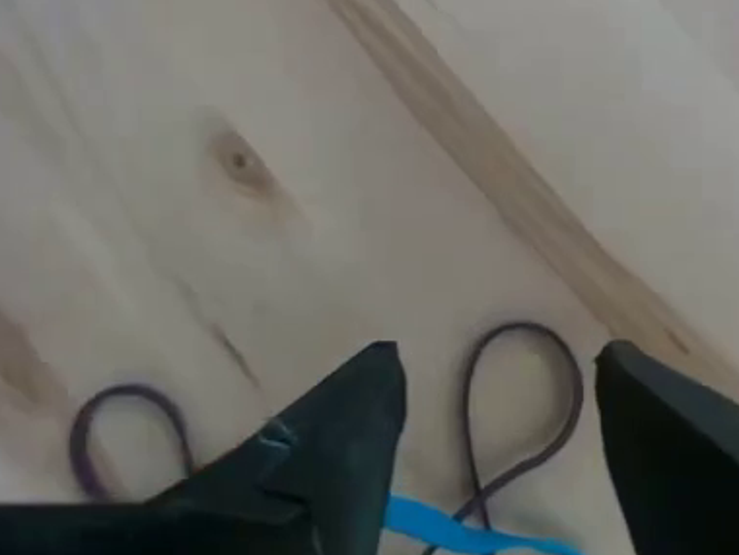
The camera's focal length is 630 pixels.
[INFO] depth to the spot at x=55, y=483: 0.149 metres
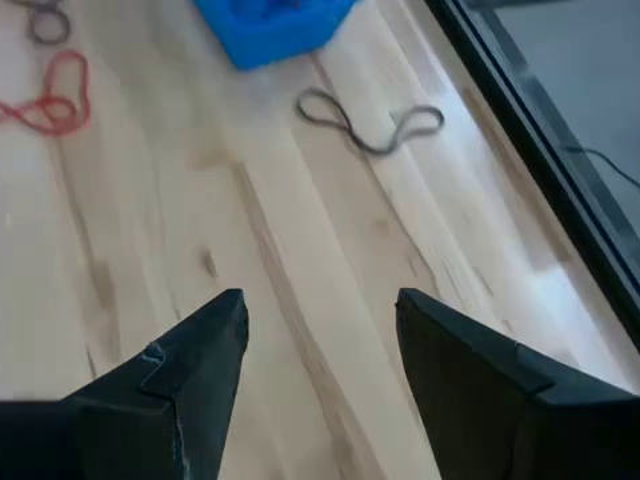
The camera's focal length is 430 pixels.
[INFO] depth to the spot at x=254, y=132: 0.329 metres
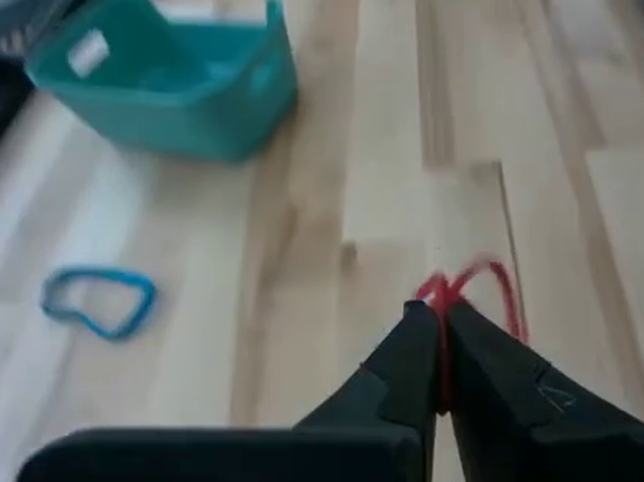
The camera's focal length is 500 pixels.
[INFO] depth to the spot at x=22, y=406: 0.266 metres
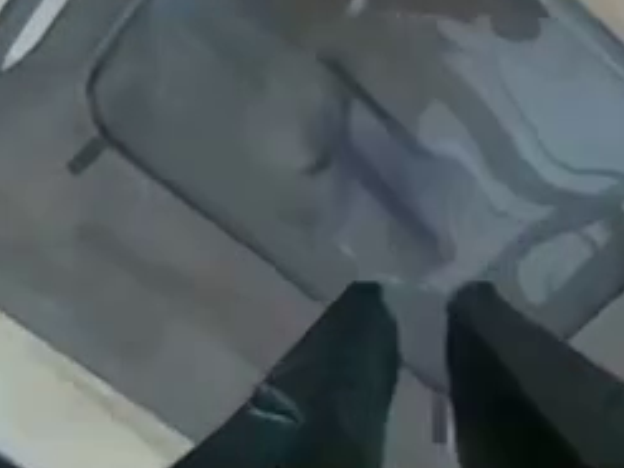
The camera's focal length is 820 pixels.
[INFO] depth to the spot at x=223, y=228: 0.275 metres
